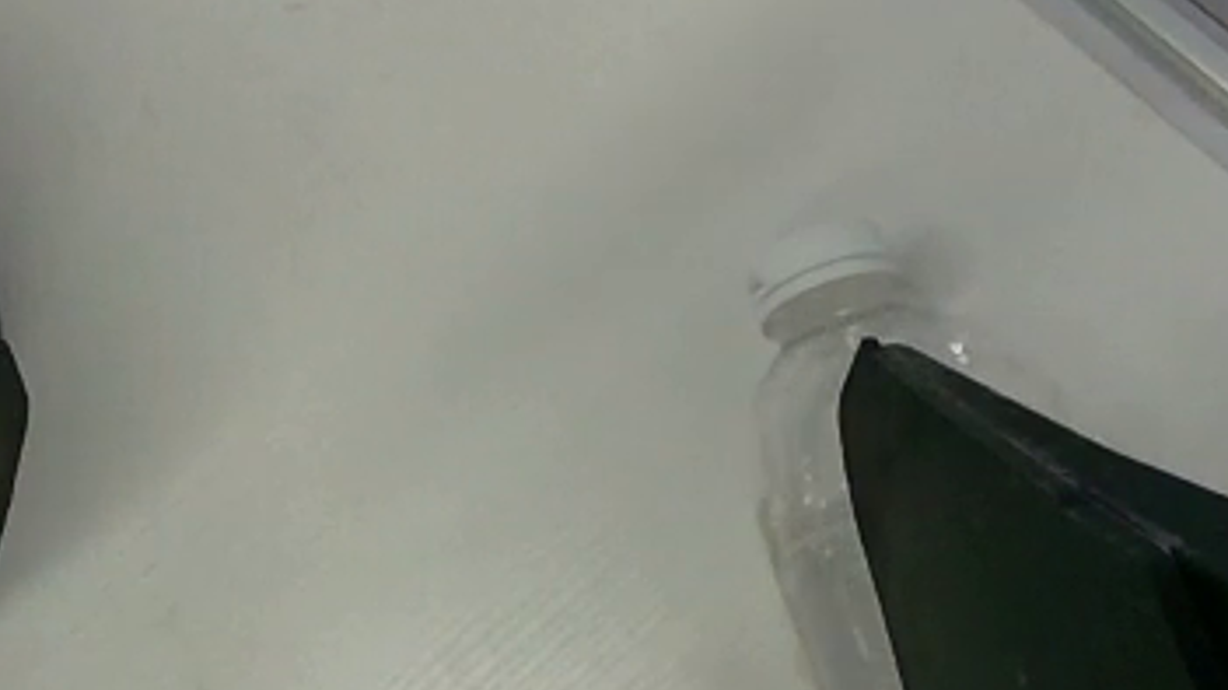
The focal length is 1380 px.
(1) With left and right reversed by mistake, which of the metal strip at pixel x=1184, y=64 or the white cap at pixel x=834, y=264 would be picked as 'the one on the right'?
(a) the white cap (b) the metal strip
Solution: (a) the white cap
(2) If the image is given a quarter turn counterclockwise, would the metal strip end up below or above the white cap at pixel x=834, y=264?
(a) below (b) above
Solution: (b) above
